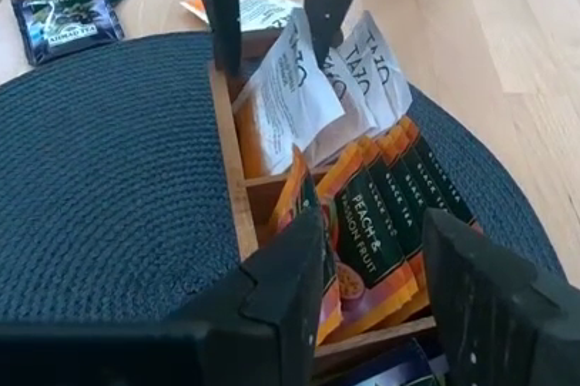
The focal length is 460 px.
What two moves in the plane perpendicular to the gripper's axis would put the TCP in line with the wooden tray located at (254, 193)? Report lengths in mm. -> Left by 45mm; down by 30mm.
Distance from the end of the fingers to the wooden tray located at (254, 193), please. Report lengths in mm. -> Around 110mm.
